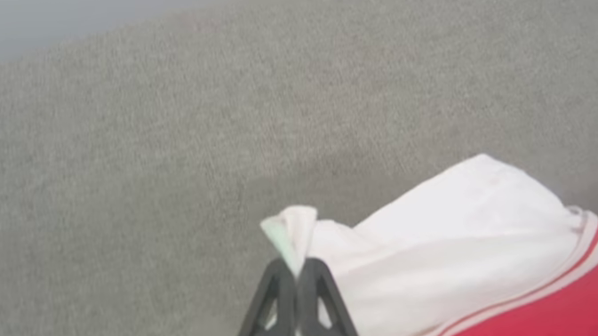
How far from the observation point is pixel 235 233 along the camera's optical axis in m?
0.233

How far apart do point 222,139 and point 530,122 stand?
19.6cm

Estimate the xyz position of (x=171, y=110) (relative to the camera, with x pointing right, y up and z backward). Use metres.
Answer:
(-0.074, 0.033, -0.262)

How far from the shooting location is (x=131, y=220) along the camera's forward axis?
23.1 centimetres

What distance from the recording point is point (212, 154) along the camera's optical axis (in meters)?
0.251

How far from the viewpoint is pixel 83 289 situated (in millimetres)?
215

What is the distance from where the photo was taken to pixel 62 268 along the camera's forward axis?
0.218m

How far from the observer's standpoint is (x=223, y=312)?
21.6cm

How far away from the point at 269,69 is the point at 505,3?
18.5 centimetres

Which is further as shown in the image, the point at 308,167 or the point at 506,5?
the point at 506,5

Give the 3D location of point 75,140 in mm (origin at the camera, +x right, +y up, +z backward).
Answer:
(-125, 15, -249)

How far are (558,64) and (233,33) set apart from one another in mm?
222

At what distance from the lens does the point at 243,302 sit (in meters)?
0.219

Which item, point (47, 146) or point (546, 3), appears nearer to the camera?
point (47, 146)

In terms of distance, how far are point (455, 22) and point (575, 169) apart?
0.420ft

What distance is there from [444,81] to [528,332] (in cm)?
16.2

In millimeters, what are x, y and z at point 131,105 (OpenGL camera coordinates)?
(-97, 36, -261)

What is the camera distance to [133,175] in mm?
242

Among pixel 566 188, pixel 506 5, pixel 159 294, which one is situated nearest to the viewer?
pixel 159 294

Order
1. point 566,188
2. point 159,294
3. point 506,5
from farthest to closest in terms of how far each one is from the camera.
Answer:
point 506,5
point 566,188
point 159,294

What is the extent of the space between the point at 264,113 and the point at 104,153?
0.306ft

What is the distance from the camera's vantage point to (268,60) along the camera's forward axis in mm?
283
